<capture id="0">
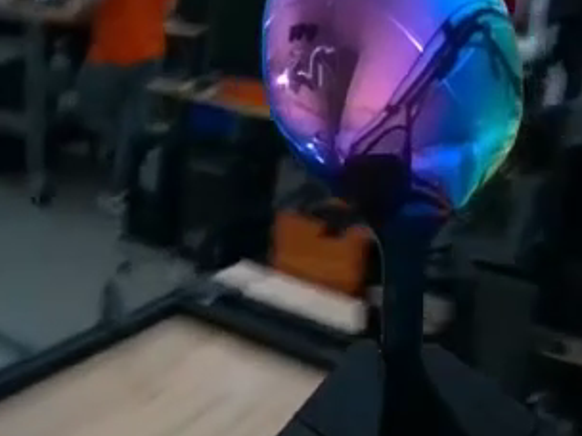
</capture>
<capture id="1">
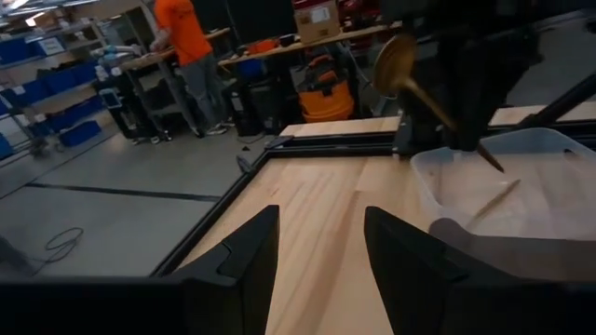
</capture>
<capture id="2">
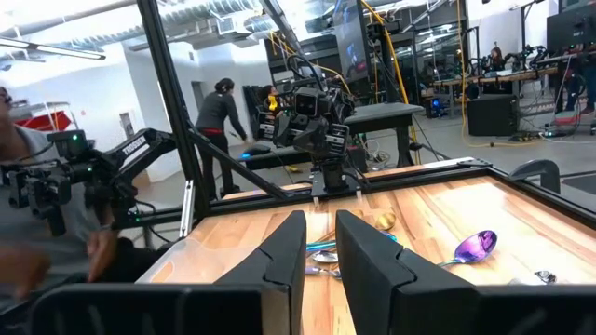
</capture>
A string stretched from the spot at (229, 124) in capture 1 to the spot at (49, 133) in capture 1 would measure 3.22 meters.
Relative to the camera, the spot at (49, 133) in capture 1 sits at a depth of 4.68 meters.
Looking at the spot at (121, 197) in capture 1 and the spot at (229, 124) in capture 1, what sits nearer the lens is the spot at (121, 197) in capture 1.
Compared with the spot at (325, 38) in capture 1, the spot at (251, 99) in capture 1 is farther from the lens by 0.52 meters.
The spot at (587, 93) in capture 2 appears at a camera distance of 3.96 meters.
